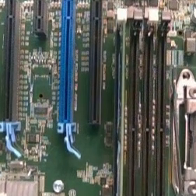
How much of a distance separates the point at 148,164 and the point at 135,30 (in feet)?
0.327

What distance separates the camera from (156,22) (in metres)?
0.215

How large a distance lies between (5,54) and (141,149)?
0.121 m

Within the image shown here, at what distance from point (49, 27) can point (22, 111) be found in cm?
6.6

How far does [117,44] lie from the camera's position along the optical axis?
230 millimetres

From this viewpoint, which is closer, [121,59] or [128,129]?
[121,59]

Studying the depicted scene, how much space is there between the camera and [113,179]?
0.736 ft

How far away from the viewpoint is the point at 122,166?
0.222 m

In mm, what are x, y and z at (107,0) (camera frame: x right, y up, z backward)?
(8, 74, -235)

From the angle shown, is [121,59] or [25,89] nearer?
[121,59]

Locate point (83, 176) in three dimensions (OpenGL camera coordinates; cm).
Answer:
(-1.0, -5.8, -22.7)

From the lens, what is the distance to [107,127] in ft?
0.750

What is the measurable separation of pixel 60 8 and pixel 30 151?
0.110 m

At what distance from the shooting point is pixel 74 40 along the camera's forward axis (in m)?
0.230

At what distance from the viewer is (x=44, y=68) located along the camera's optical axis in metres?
0.233

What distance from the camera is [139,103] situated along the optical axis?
0.228 meters

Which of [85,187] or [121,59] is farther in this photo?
[85,187]

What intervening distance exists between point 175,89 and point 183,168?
2.30 inches

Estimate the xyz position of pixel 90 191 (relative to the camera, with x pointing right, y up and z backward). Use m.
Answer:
(-0.005, -0.070, -0.226)

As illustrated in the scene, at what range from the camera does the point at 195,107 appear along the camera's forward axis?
219 millimetres
